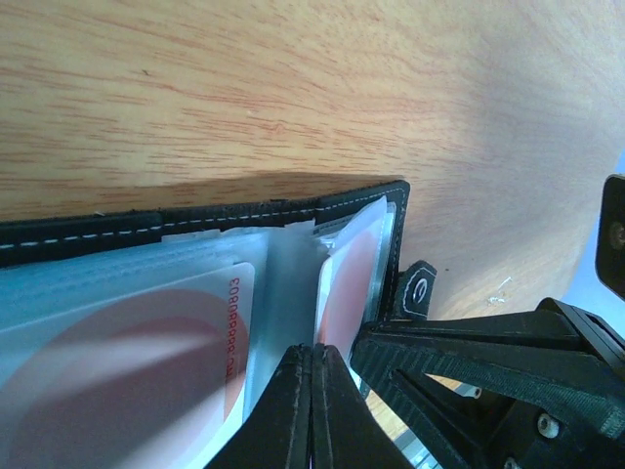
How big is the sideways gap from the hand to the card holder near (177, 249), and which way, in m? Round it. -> 0.03 to the left
